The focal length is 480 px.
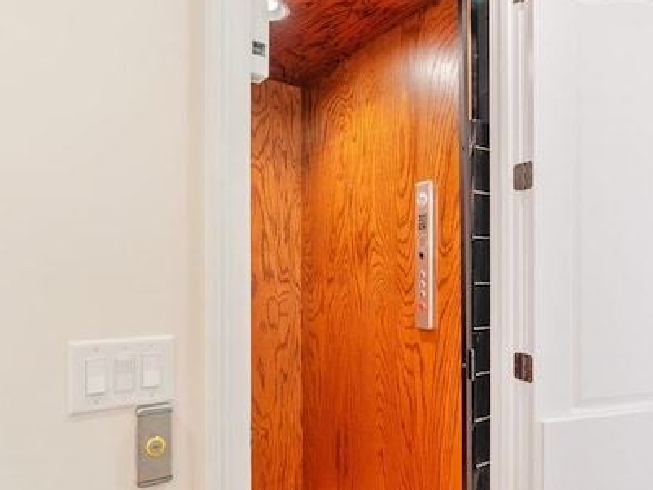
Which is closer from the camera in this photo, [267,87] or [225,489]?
[225,489]

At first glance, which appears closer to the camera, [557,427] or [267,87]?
[557,427]

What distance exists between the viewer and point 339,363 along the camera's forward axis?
2516 mm

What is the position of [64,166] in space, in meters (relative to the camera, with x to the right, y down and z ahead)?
(-0.42, -0.12, 0.86)

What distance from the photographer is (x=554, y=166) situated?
138 centimetres

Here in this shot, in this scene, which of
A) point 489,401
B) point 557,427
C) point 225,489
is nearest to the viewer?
point 225,489

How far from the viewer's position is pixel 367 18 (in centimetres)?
217

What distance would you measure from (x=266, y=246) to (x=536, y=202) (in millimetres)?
1728

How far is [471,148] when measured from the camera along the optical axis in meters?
1.67

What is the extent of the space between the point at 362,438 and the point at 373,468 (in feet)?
0.50

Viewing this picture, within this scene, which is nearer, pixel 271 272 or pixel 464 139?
pixel 464 139

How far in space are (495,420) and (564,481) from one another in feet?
0.85

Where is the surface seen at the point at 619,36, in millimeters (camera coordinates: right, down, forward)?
(953, -675, 1480)

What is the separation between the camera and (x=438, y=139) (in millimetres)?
1941

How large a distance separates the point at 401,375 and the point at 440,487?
1.60 ft

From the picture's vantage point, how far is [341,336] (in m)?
2.52

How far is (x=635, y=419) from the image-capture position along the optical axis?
4.54ft

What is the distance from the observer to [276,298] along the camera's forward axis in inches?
111

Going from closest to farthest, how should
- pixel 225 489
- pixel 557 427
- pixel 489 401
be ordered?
pixel 225 489
pixel 557 427
pixel 489 401

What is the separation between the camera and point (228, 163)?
92 centimetres

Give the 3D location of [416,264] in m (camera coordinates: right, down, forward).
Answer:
(0.39, 0.09, 2.00)

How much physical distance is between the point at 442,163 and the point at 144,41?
127cm

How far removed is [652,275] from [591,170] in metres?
0.42
